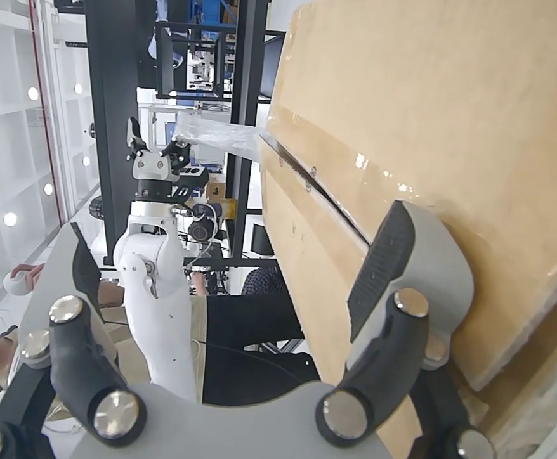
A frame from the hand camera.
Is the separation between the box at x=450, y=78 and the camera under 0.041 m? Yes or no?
No.

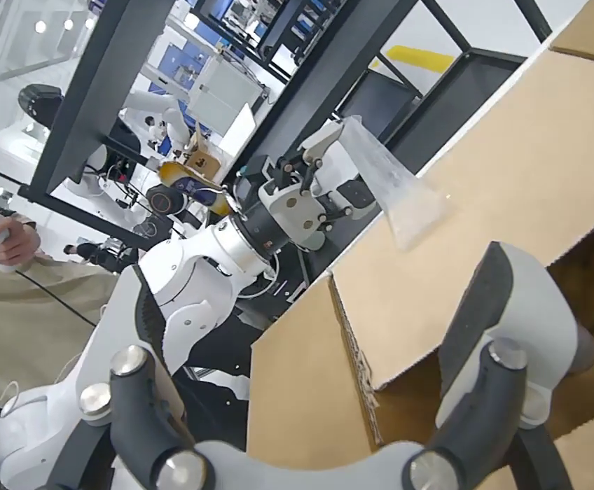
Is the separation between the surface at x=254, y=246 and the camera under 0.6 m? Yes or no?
Yes.

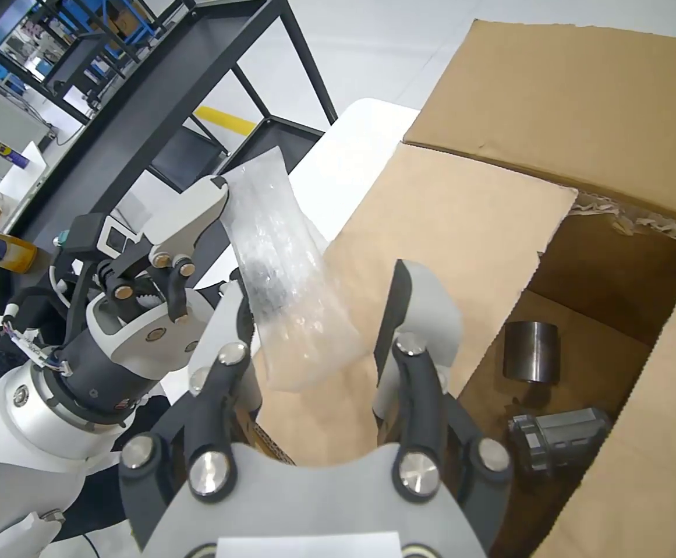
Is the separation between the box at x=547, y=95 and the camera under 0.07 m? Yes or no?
No.

